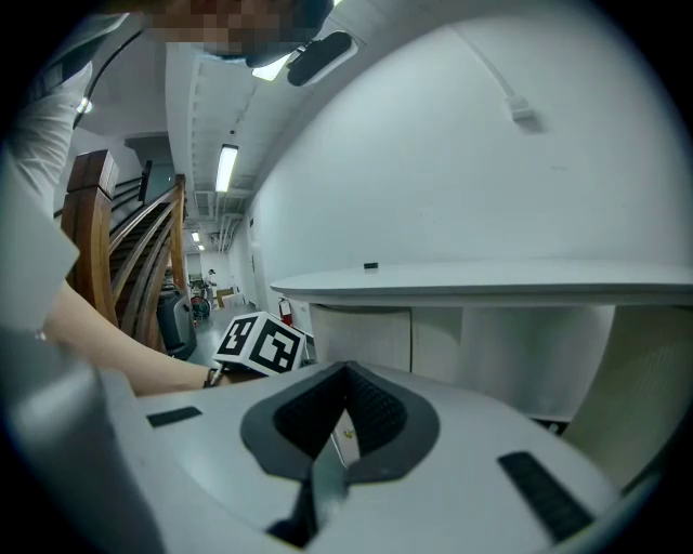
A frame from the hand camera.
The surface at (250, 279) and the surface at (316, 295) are 3.5 m apart.
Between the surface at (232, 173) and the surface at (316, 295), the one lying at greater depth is the surface at (232, 173).
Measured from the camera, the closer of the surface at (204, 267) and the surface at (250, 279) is the surface at (250, 279).
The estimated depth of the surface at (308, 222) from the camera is 1.3 m.
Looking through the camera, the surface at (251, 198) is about 2.6 m away.
